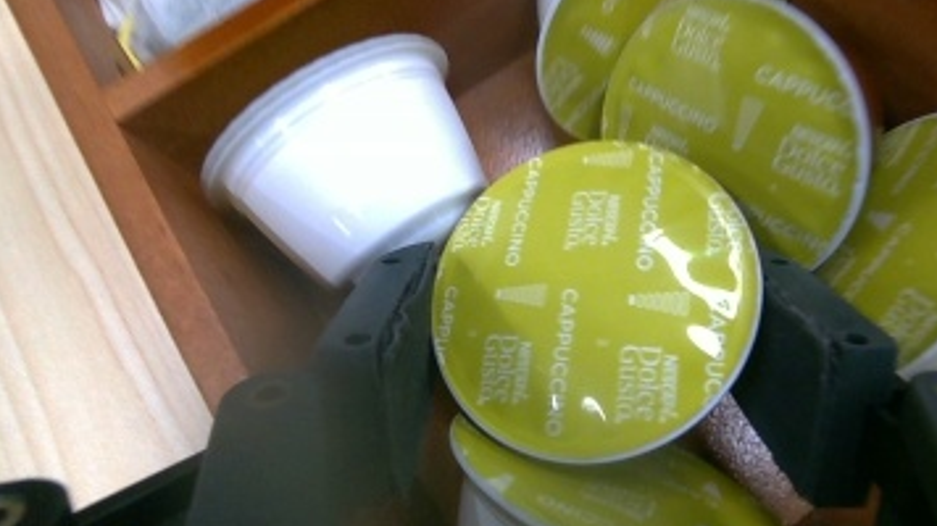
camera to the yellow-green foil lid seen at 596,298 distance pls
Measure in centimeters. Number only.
7.5
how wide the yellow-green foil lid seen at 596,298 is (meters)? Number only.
0.043
